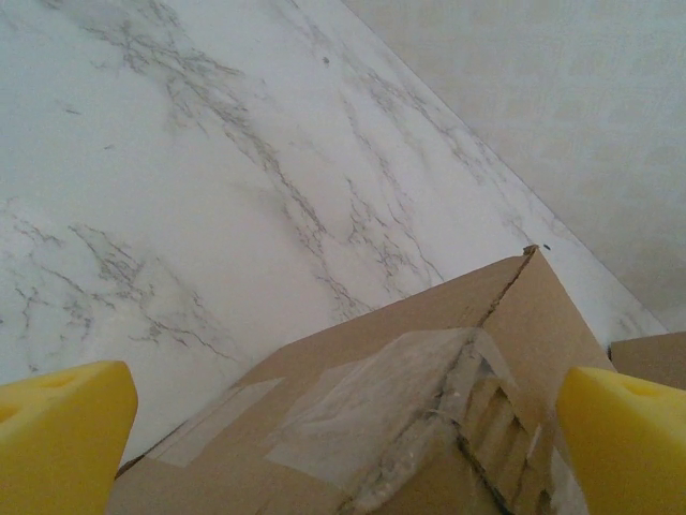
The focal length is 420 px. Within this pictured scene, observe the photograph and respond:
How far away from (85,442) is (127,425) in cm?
1.4

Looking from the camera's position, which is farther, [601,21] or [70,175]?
[601,21]

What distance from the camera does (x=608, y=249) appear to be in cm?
51.5

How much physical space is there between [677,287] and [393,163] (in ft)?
1.407

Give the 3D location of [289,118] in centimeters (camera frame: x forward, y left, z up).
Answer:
(30.9, 3.8, 10.1)

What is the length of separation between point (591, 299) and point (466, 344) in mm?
476

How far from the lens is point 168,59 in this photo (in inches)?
10.47

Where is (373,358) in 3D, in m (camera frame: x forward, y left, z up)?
(0.119, -0.009, -0.029)

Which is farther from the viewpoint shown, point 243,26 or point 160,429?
point 243,26

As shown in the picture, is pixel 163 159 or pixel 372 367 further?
pixel 163 159

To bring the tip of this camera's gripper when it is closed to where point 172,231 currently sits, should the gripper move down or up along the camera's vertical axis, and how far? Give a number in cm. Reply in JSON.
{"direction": "up", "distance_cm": 4.3}

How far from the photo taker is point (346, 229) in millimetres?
304

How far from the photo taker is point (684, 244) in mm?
474

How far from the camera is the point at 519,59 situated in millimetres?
386

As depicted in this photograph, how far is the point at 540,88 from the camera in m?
0.400

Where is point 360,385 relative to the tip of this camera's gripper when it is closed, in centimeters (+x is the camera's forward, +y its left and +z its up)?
(0.9, -0.4, -0.3)

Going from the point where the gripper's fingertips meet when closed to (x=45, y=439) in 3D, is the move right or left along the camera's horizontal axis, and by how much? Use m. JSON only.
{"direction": "left", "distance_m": 0.050}

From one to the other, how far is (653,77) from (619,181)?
11.6 centimetres

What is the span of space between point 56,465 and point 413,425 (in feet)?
0.205

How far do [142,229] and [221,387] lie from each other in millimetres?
93

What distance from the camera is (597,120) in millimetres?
404

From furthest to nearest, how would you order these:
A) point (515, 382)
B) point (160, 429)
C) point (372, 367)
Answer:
point (160, 429) > point (372, 367) > point (515, 382)

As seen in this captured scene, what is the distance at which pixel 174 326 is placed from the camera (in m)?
0.213

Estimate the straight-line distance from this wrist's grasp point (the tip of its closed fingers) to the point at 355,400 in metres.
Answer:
0.005

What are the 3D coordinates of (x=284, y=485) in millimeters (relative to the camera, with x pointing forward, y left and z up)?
(80, 11, -44)

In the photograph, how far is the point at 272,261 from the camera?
10.21 inches

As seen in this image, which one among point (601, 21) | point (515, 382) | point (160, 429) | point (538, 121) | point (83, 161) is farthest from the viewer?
point (538, 121)
